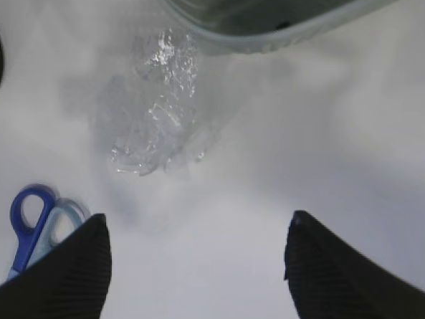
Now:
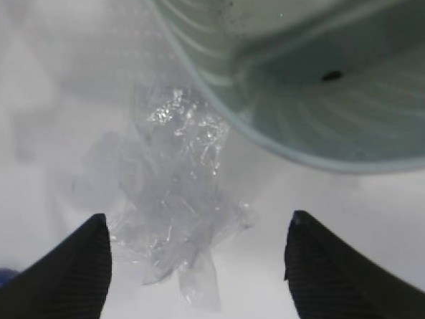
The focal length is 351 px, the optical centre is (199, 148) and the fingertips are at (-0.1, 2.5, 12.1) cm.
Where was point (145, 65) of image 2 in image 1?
[143, 22]
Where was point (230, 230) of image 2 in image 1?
[203, 135]
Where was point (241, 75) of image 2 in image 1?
[214, 23]
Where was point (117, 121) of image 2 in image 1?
[122, 66]
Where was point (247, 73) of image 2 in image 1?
[219, 22]
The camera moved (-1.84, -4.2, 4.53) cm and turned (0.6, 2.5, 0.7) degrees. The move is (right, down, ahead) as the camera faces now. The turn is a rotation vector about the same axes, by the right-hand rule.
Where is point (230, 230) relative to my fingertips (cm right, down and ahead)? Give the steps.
Same point in image 1: (203, 135)
Lens distortion: small
Without the rotation = (203, 135) rotated by (-0.6, -2.5, -0.7) degrees = (188, 139)
Disparity in y = 139 − 230 = -91 px
Pixels from centre = 139 − 148 = -9 px
Depth = (focal length × move down − pixels from centre × move ahead) ÷ disparity = (351 × (-4.2) − (-9) × 4.53) ÷ (-91) = (-1474.2 − (-40.77)) ÷ (-91) = -1433.43 ÷ (-91) = 15.8 cm
Right of the camera = (x − centre x) × depth ÷ focal length = (230 − 199) × 15.8 ÷ 351 = 1.4 cm
Down from the camera = (y − centre y) × depth ÷ focal length = (230 − 148) × 15.8 ÷ 351 = 3.7 cm
Offset = (right, down, depth) − fingertips = (1.4, 3.7, 15.8) − (-0.1, 2.5, 12.1) = (1.5, 1.2, 3.7) cm
Between the fingers? no
